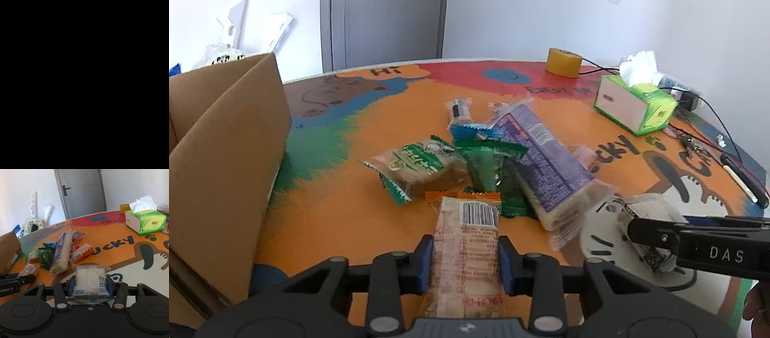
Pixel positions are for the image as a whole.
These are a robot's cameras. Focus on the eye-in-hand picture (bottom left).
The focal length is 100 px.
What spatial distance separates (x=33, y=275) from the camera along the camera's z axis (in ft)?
0.618

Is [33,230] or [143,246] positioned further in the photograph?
[33,230]

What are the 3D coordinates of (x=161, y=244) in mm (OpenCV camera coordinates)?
(213, -27, 207)

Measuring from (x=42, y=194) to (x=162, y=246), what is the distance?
6.547 ft

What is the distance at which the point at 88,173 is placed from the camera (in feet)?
4.593

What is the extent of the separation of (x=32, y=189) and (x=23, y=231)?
830 millimetres

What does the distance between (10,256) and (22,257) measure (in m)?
0.050

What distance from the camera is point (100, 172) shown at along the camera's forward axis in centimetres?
138.8

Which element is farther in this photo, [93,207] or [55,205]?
[93,207]

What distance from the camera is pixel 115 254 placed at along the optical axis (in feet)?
0.719

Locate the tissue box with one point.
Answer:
(145, 221)

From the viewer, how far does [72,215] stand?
1.840 metres

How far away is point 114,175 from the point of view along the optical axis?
101.8 centimetres

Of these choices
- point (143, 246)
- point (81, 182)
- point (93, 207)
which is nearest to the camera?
point (143, 246)

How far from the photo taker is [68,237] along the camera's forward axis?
0.238m

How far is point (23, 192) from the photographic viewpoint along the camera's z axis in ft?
4.506

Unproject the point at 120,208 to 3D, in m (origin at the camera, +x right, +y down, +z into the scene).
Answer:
(0.199, -0.251, 0.476)

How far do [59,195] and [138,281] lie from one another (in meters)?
1.924
